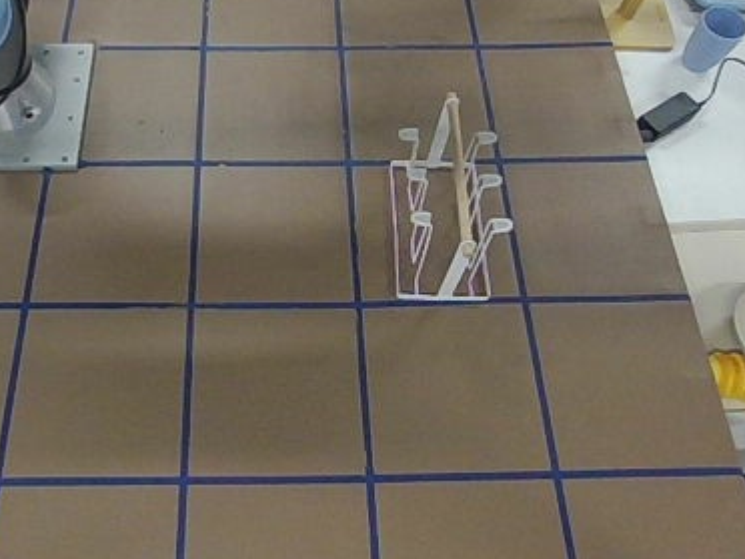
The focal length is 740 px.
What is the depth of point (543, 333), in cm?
103.6
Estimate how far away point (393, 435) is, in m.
0.971
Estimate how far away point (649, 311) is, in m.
1.054
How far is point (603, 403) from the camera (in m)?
0.986
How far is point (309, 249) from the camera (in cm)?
110.6
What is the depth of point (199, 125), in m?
1.218
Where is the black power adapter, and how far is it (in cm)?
(681, 107), 130.3 cm
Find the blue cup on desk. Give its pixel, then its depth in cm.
(719, 29), 131.0 cm
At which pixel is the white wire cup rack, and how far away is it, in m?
(443, 231), 1.115 m
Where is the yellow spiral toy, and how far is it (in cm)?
(735, 377), 104.2 cm
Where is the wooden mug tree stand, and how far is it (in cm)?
(637, 13), 140.6 cm
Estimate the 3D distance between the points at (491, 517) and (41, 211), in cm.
76.7
